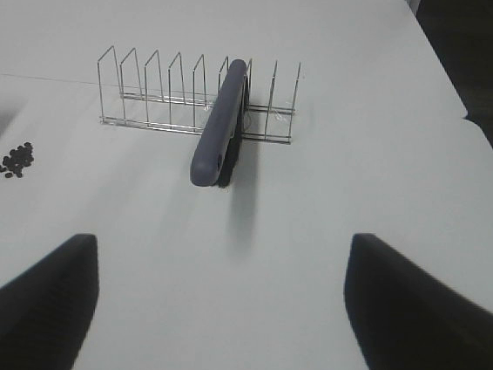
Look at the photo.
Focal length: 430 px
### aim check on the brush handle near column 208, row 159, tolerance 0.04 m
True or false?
False

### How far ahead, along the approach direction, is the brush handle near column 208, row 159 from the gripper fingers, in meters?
0.281 m

